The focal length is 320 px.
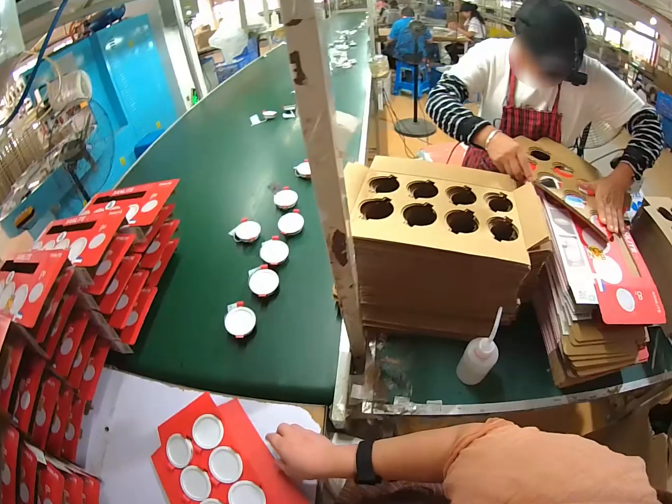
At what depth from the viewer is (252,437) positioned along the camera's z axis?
1.624 feet

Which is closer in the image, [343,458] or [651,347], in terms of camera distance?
[343,458]

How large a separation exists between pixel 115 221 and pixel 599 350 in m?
1.037

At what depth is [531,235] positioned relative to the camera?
485mm

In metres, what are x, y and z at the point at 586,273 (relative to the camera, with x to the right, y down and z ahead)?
(0.449, 0.035, 0.435)

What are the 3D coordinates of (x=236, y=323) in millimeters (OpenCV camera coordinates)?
(-226, 159, 674)

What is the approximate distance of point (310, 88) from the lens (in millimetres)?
255

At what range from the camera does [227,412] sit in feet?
1.770

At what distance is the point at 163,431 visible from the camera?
20.60 inches

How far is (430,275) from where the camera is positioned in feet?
1.660

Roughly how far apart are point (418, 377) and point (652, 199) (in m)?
0.910

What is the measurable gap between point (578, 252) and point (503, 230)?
169 mm

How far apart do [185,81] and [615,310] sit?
4420mm

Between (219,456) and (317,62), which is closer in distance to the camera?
(317,62)

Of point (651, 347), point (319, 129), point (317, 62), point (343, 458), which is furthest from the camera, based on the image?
point (651, 347)

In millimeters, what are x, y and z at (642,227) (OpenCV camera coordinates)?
(870, -81, 576)

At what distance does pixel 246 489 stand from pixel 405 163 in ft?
2.392

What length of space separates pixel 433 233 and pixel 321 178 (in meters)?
0.250

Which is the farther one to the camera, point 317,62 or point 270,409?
point 270,409

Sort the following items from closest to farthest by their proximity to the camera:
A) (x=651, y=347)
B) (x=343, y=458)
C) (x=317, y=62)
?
(x=317, y=62)
(x=343, y=458)
(x=651, y=347)

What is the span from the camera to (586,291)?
16.28 inches

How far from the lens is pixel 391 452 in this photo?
0.347m

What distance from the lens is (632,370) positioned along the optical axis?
453 mm
